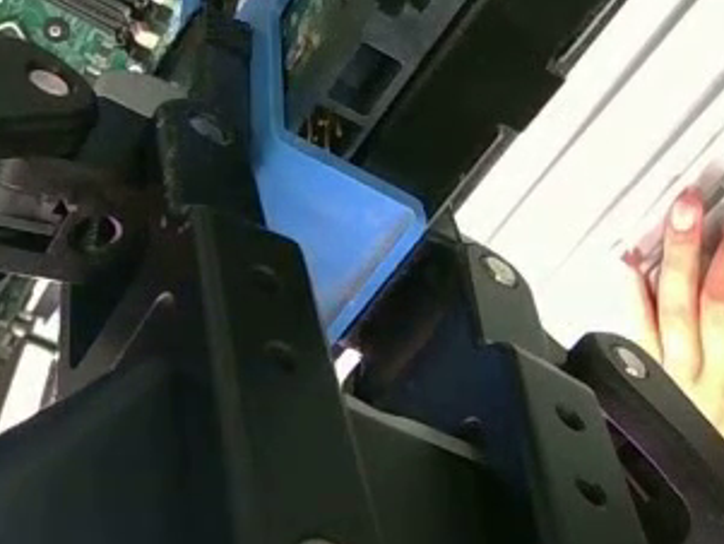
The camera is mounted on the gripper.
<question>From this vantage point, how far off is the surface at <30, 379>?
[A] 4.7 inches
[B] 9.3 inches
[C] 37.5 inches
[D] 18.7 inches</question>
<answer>D</answer>
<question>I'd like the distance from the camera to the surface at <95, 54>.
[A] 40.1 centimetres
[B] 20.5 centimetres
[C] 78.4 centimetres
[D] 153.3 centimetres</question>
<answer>A</answer>
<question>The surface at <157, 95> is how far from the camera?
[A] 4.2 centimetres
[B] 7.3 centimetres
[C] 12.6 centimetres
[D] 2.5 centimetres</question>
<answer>C</answer>
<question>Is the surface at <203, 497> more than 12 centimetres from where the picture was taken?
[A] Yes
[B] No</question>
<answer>B</answer>
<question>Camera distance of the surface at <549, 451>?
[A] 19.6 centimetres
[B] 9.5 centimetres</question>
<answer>B</answer>
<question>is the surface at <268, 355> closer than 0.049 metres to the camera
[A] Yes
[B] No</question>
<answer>B</answer>
